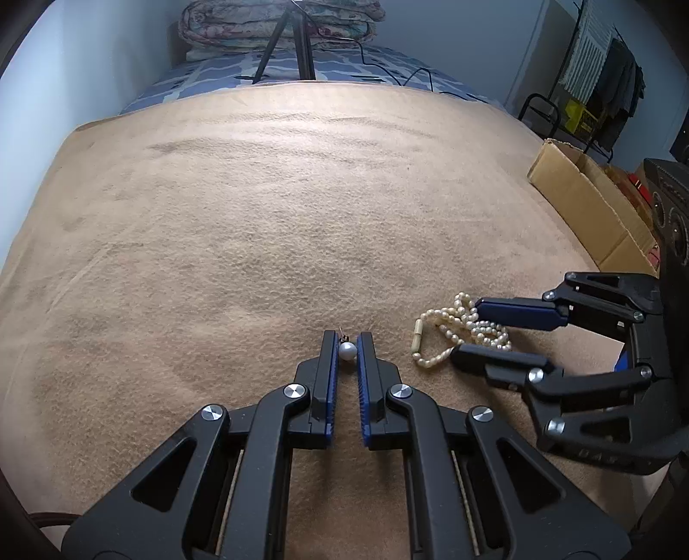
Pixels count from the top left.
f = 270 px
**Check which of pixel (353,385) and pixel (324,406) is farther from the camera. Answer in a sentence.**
That would be pixel (353,385).

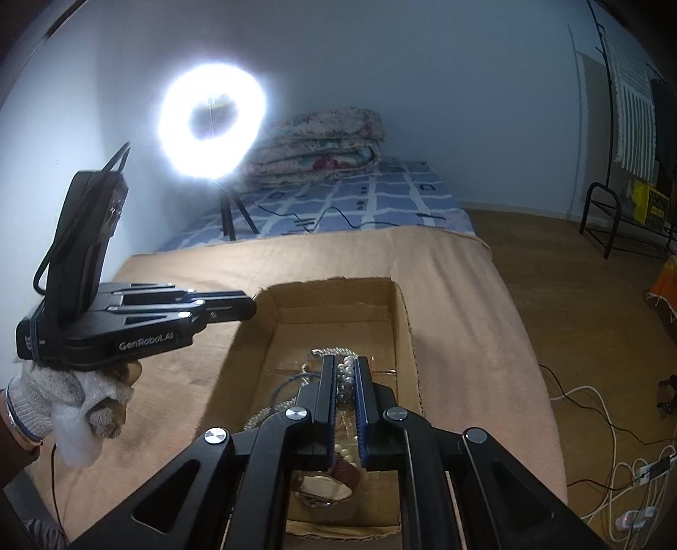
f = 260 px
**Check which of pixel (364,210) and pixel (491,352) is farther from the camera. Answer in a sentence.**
That would be pixel (364,210).

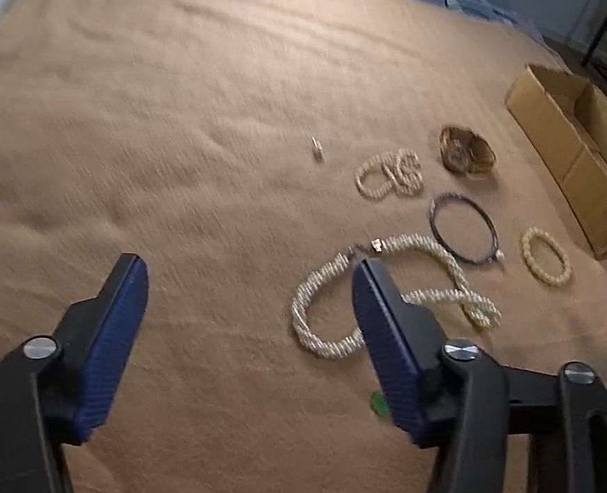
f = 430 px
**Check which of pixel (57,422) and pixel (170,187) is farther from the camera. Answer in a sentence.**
That would be pixel (170,187).

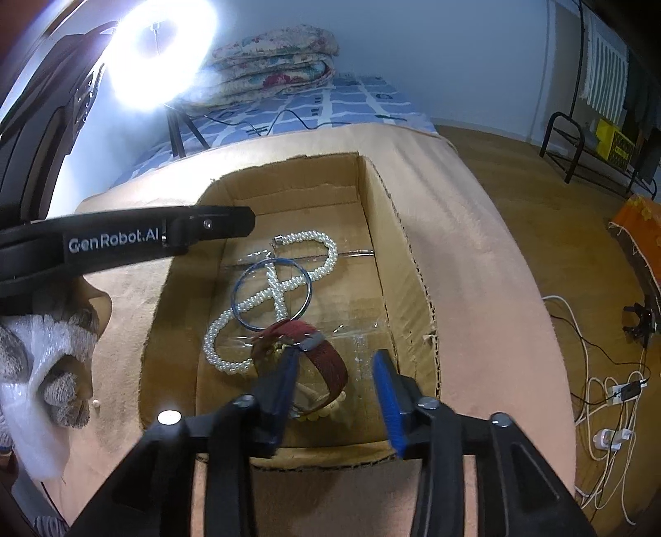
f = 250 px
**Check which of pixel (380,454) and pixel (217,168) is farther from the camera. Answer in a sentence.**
That would be pixel (217,168).

